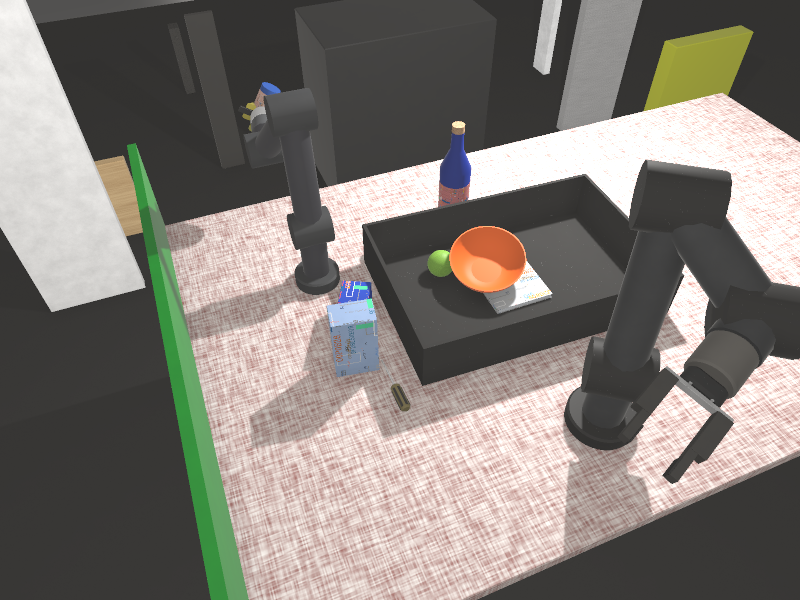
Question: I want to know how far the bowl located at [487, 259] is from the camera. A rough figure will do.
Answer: 149 cm

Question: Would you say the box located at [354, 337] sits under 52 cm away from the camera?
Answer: no

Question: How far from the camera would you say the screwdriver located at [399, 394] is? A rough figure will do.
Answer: 124 cm

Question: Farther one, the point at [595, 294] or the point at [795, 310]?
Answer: the point at [595, 294]

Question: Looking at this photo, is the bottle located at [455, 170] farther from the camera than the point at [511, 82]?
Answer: no

